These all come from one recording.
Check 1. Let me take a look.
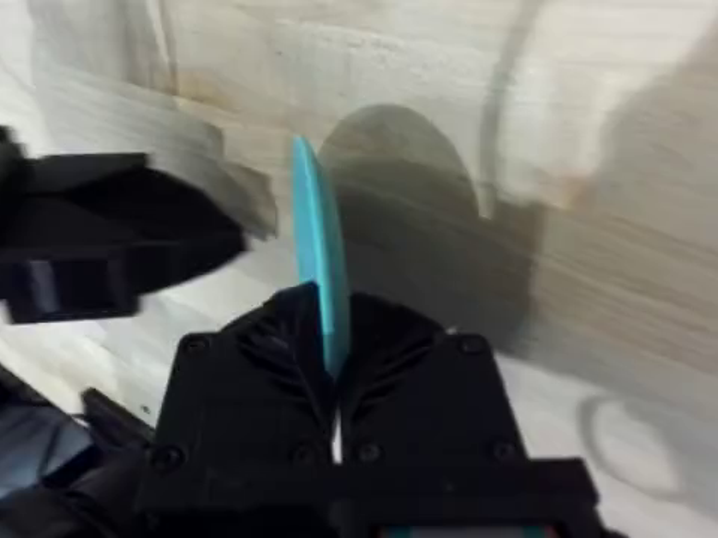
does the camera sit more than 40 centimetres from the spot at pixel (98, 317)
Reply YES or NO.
NO.
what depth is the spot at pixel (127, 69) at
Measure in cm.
Roughly 28.8 centimetres.
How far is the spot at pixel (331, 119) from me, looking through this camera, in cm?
Roughly 23.3 centimetres.
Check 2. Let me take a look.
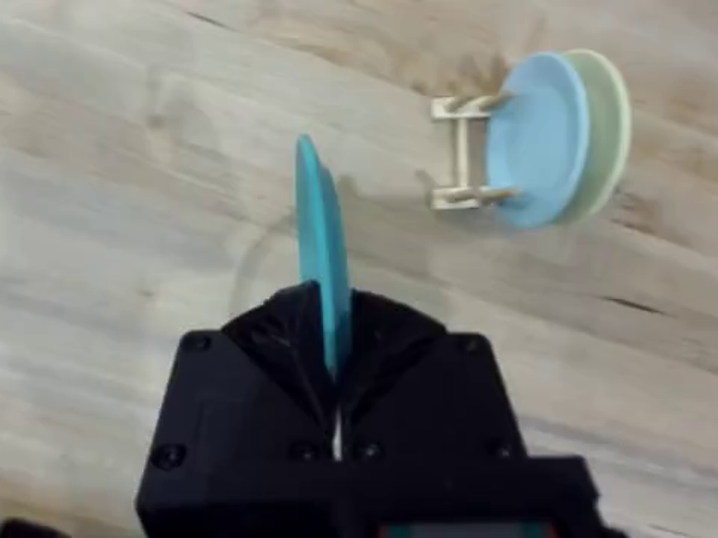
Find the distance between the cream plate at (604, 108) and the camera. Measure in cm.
Roughly 33.0 centimetres.
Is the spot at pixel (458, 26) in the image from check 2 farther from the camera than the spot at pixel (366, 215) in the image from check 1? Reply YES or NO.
YES.
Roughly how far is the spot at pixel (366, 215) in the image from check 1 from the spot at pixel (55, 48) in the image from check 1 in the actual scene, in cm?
Roughly 22.3 centimetres.
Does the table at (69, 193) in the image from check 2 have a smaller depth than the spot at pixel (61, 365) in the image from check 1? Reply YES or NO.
YES.
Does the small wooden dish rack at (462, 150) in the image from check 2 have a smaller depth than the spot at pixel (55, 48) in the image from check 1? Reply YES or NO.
NO.
